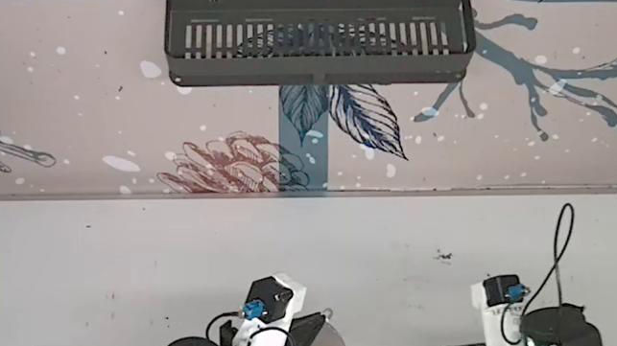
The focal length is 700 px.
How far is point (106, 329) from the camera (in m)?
1.09
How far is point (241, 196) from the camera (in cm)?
130.0
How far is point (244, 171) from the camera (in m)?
1.27
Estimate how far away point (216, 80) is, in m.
0.95
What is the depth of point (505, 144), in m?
1.22
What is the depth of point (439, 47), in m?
0.96
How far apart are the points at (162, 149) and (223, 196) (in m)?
0.14
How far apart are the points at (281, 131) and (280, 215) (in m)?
0.17
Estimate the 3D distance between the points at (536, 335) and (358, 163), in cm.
65.8
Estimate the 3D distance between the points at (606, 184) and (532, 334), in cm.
76.8
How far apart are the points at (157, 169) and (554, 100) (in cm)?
69.0
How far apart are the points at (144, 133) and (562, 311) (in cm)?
78.4
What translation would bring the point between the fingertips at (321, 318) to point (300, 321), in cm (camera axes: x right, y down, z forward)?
-2.3, 0.0, -2.8
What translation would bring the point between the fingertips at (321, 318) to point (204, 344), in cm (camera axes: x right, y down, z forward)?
-10.8, 0.8, -15.1
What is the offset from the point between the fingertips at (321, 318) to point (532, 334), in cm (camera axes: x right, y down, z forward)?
18.9, 0.7, -8.8
